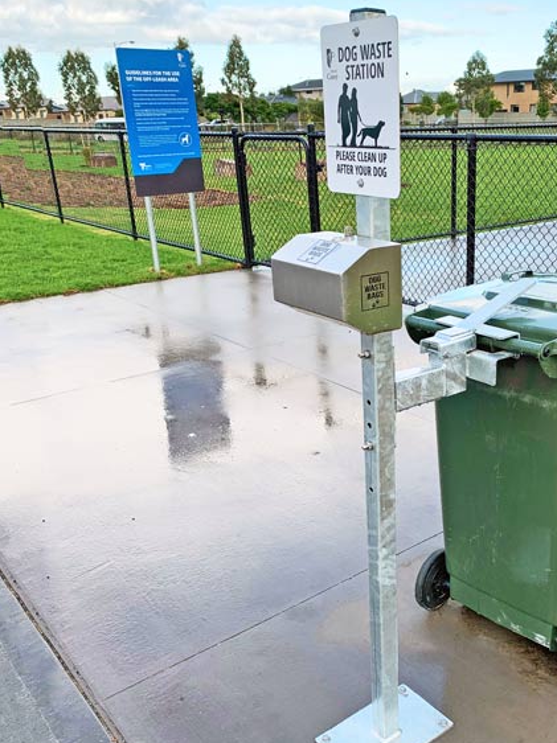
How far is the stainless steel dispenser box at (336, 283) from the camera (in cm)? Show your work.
Edges: (272, 283), (402, 283)
Real size ~ 27.7 cm
Size in pixels = 402 - 272 = 130 px
Focal length ~ 740 px
Distance from the camera = focal length * real size / size in pixels = 740 * 27.7 / 130 = 157.7 cm
